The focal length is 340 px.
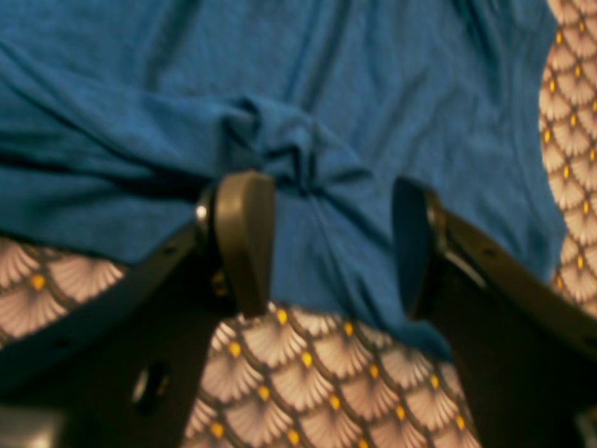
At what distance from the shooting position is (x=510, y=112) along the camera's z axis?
0.687 feet

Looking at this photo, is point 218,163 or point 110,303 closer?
point 110,303

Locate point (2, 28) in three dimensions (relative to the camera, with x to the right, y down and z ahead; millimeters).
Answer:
(-142, -94, 176)

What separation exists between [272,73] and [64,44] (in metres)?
0.10

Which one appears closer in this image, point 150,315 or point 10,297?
point 150,315

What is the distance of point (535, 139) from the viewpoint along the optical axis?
0.690 feet

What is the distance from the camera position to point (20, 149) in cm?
16.4

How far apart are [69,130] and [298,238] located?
11.8 centimetres

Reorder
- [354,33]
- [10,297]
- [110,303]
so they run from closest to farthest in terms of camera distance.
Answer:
[110,303]
[10,297]
[354,33]

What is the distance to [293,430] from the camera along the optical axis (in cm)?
17.5

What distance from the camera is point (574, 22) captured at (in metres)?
0.23

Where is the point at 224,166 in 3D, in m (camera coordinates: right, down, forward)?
(-0.036, -0.028, 0.173)

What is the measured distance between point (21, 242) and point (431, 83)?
233mm

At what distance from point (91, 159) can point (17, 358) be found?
0.449 feet

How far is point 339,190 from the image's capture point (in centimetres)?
18.1

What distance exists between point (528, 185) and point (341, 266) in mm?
137

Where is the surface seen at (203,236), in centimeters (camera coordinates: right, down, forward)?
(-2.2, 0.3, 8.5)

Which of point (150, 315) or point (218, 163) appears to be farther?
point (218, 163)

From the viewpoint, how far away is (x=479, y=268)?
2.75 inches

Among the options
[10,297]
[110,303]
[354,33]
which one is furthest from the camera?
[354,33]

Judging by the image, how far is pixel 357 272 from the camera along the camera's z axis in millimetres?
172

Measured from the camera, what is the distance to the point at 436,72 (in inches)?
8.07
